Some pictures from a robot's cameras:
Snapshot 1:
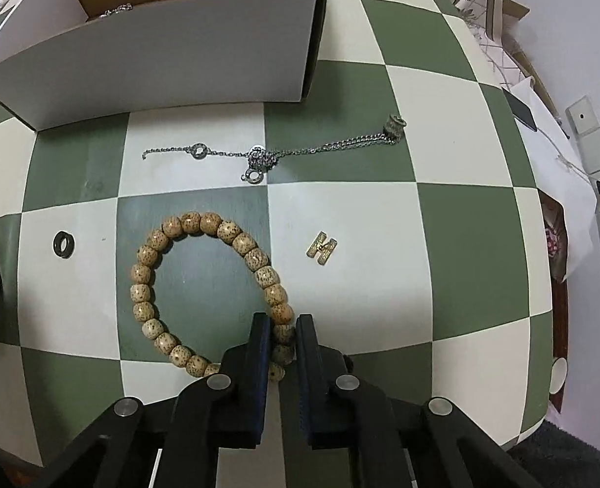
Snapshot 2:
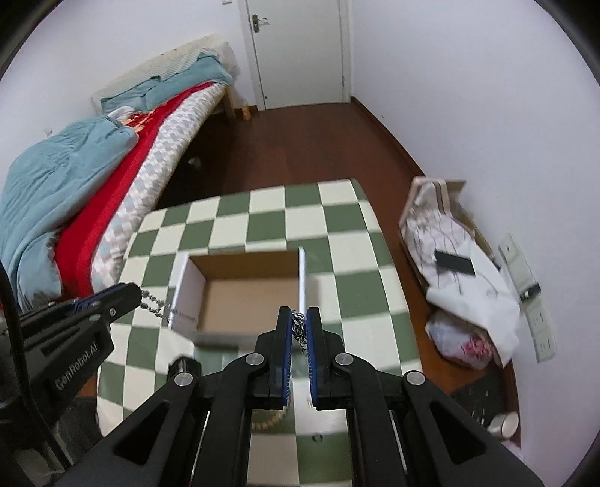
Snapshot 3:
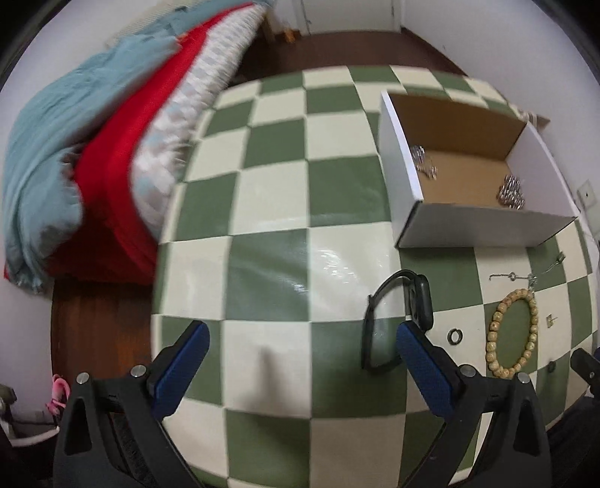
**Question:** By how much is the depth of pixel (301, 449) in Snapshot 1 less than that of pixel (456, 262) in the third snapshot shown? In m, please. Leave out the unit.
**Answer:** 0.046

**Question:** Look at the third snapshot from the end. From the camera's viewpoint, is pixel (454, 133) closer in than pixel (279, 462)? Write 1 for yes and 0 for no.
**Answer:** 0

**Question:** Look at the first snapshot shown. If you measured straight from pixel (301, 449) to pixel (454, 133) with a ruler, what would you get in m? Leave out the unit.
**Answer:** 0.192

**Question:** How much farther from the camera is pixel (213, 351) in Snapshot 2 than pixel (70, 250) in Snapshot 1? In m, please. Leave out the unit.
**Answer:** 0.190

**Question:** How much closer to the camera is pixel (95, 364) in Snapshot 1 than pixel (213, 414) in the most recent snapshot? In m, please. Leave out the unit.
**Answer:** 0.042

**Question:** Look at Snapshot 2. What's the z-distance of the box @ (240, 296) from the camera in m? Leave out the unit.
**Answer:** 0.365

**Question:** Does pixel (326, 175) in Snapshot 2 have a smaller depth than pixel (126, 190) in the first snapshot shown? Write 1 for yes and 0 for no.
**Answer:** 0

